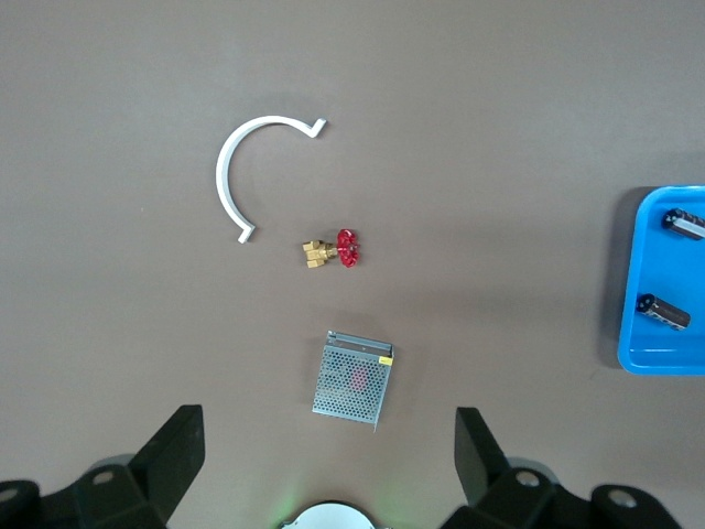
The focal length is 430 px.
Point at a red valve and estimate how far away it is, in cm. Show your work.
Position in the image: (348, 254)
Edges: (348, 229), (348, 267)
Size in pixels = 267 − 229 = 38 px
Actual size ≈ 5.1 cm
Distance = focal length × actual size ÷ size in pixels = 430 × 5.1 ÷ 38 = 57.7 cm
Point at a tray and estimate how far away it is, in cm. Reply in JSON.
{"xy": [666, 265], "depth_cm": 58.8}
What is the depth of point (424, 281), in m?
0.615
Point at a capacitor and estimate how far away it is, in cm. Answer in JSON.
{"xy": [650, 305], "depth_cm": 58.0}
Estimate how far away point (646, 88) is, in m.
0.542
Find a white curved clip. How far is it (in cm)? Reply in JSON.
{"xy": [231, 143], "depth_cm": 56.4}
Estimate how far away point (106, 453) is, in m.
0.708
